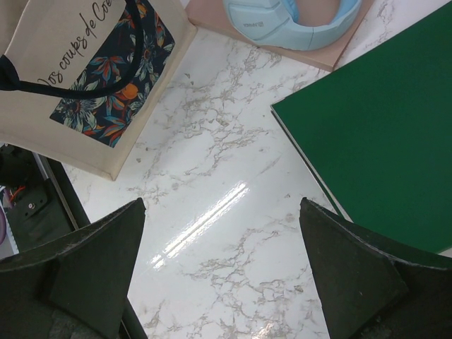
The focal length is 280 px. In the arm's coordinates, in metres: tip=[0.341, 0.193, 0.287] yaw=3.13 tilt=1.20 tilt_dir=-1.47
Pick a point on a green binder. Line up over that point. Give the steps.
Green binder: at (369, 127)
Where the gripper would land: (272, 240)
Gap right in the image ≈ 0.140 m
Gap up in the image ≈ 0.140 m
Image right, in the arm's axes = (cos(yaw), sin(yaw)) = (cos(3.13), sin(3.13)) = (-1.000, 0.012)
Image up, in the arm's axes = (-sin(yaw), cos(yaw)) = (-0.012, -1.000)
Move = gap right * image right + gap up * image up = 0.140 * (-1.000, 0.012) + 0.140 * (-0.012, -1.000) = (-0.142, -0.138) m
New position = tip + move = (0.341, 0.193) + (-0.142, -0.138) = (0.199, 0.055) m
Length of the move = sqrt((-0.142)^2 + (-0.138)^2) = 0.198 m
Lined up to begin with (within 0.02 m)? 0.198 >= 0.02, so no
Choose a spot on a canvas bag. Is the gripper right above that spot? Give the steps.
Canvas bag: at (78, 45)
Where the gripper would land: (272, 240)
Gap right in the image ≈ -0.220 m
Gap up in the image ≈ 0.240 m
Image right, in the arm's axes = (cos(yaw), sin(yaw)) = (cos(3.13), sin(3.13)) = (-1.000, 0.012)
Image up, in the arm's axes = (-sin(yaw), cos(yaw)) = (-0.012, -1.000)
Move = gap right * image right + gap up * image up = -0.220 * (-1.000, 0.012) + 0.240 * (-0.012, -1.000) = (0.217, -0.243) m
New position = tip + move = (0.341, 0.193) + (0.217, -0.243) = (0.558, -0.050) m
Length of the move = sqrt(0.217^2 + (-0.243)^2) = 0.326 m
Lined up (within 0.02 m)? 0.326 >= 0.02, so no
